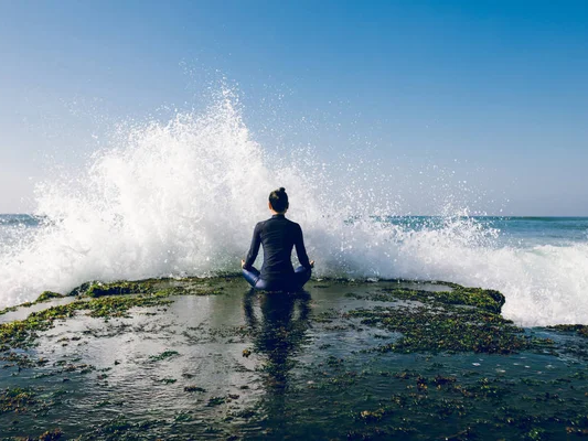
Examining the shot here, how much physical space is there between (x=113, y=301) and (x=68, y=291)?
314 cm

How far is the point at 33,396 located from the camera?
411 cm

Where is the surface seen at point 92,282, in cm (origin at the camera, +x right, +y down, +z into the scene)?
(-552, 171, 1139)

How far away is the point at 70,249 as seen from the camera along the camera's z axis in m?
12.0

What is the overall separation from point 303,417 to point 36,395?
2687 millimetres

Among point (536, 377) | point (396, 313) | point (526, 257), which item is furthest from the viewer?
point (526, 257)

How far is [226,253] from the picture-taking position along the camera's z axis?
13.0 m

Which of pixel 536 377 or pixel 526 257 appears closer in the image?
pixel 536 377

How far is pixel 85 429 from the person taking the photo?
136 inches

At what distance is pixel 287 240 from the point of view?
8.65m

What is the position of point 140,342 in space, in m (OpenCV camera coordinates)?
(-2.18, 1.74, 5.93)

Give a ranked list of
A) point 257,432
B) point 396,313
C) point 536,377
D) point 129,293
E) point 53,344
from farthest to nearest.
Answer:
point 129,293
point 396,313
point 53,344
point 536,377
point 257,432

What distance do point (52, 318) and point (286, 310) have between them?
13.7 ft

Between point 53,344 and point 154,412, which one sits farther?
point 53,344

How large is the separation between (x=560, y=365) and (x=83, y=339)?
20.9 feet

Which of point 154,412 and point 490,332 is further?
point 490,332

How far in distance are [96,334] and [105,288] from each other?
4048mm

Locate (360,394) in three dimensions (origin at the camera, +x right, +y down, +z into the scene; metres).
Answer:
(0.65, 1.72, 4.15)

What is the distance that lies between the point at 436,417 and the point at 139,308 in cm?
632

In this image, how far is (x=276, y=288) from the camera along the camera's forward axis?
9.09 meters

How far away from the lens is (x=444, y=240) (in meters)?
14.1

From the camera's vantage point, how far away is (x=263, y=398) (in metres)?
4.01

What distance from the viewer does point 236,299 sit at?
8946 millimetres
